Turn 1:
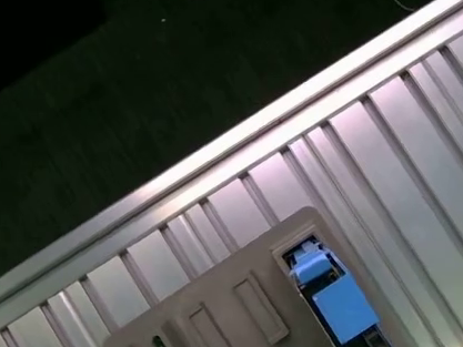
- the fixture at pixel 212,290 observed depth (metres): 0.353
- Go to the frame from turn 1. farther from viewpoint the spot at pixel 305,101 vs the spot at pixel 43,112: spot at pixel 43,112
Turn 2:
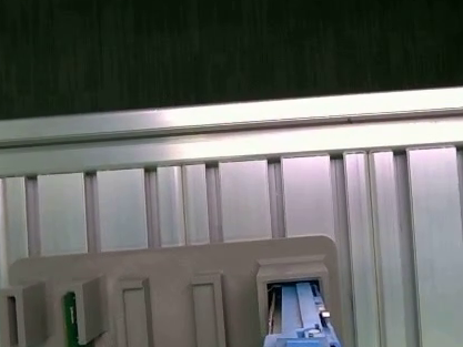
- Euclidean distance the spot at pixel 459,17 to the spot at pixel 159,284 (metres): 1.089
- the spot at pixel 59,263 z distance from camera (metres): 0.284
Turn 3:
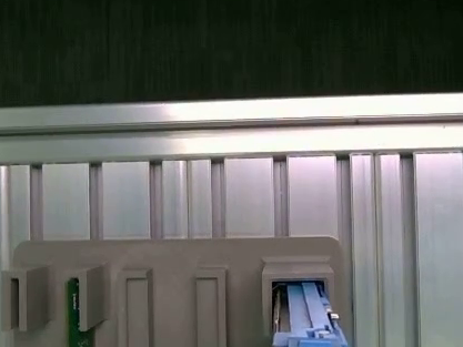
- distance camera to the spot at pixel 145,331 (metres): 0.268
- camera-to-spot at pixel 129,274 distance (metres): 0.269
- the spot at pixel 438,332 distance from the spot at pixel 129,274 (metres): 0.193
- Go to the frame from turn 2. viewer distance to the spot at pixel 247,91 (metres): 1.110
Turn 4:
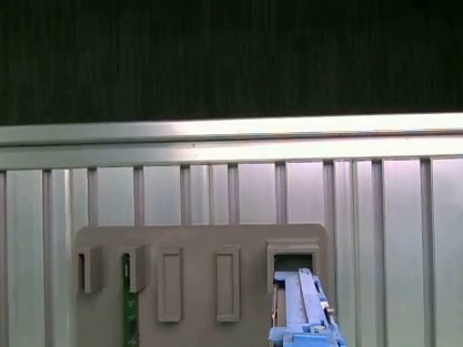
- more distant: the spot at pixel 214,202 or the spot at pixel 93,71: spot at pixel 93,71
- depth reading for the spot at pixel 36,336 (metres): 0.381
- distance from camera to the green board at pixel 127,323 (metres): 0.344
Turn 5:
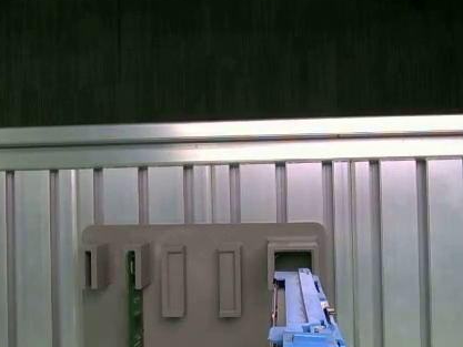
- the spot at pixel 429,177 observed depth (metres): 0.358
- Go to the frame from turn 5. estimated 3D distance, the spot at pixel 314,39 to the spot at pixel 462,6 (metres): 0.416
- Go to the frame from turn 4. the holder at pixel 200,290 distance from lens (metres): 0.356
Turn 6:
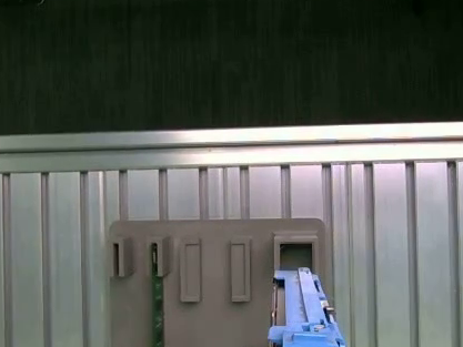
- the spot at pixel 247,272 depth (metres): 0.405
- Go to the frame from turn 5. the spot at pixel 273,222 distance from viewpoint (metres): 0.370
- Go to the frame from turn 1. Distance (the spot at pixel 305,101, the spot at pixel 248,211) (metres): 0.103
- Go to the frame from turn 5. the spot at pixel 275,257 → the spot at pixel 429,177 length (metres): 0.148
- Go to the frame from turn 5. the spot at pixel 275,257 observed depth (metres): 0.343
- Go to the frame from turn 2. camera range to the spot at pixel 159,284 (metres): 0.274
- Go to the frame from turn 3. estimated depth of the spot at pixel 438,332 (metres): 0.259
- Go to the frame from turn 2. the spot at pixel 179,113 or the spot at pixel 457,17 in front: spot at pixel 179,113
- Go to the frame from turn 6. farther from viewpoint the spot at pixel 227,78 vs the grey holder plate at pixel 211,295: spot at pixel 227,78
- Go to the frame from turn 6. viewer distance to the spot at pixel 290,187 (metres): 0.420
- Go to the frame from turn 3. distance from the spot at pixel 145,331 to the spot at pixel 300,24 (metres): 0.979
